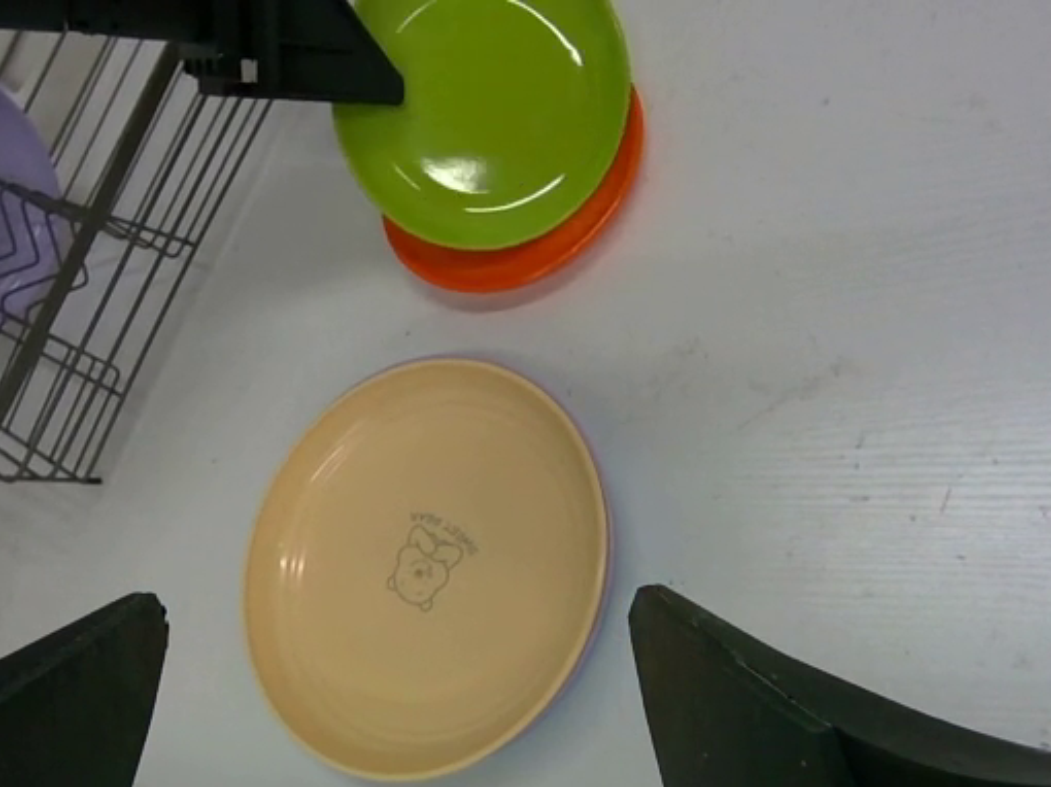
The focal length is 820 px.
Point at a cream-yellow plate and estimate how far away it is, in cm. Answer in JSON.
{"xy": [427, 565], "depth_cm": 39.6}
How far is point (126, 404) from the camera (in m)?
0.554
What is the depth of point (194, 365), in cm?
53.2
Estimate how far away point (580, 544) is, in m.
0.355
